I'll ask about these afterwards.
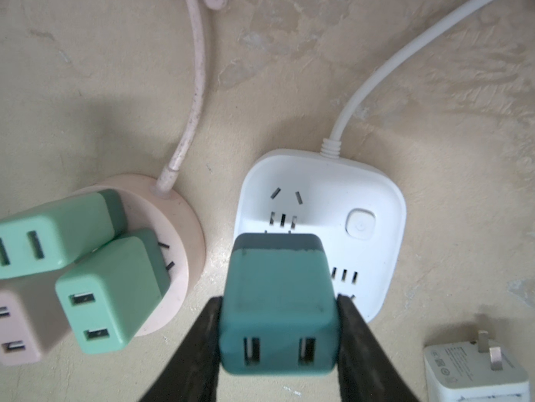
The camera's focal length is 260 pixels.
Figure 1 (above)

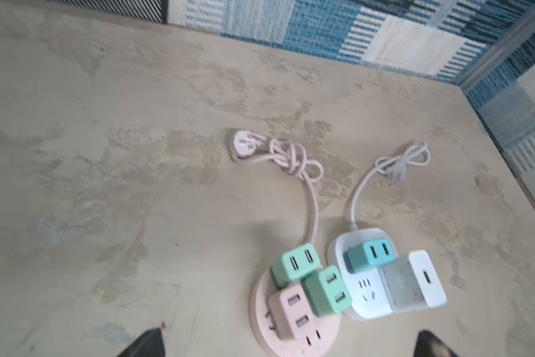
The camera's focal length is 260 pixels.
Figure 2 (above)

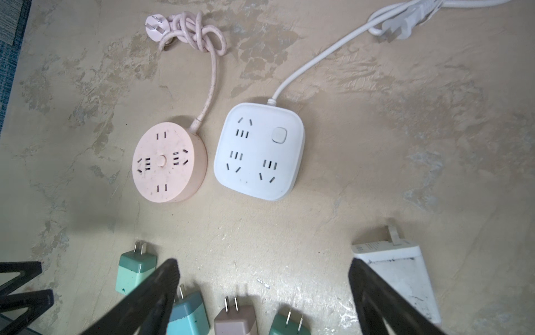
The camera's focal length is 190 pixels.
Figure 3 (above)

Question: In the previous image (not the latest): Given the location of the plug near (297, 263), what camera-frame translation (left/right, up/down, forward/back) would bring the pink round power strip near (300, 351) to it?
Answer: Left 3 mm, up 84 mm, back 3 mm.

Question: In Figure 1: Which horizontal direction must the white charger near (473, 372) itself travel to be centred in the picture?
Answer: Left.

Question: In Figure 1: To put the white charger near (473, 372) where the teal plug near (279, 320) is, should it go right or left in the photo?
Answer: Left.

